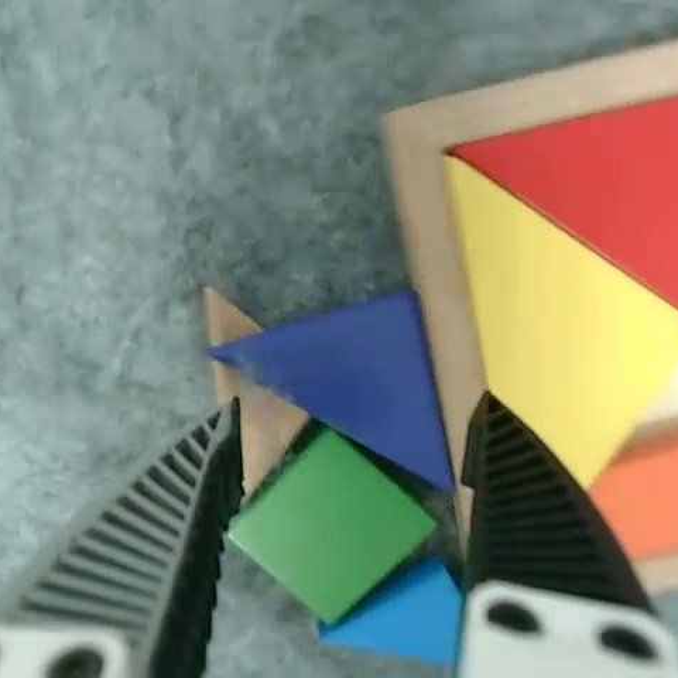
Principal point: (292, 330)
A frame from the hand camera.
Write the position of the green square relative to the camera as x, y, z, in m, using the axes x right, y down, z forward. -> (0.009, 0.043, 0.145)
pos of the dark blue triangle relative to cam, x right, y down, z forward, in m -> (0.013, 0.010, 0.140)
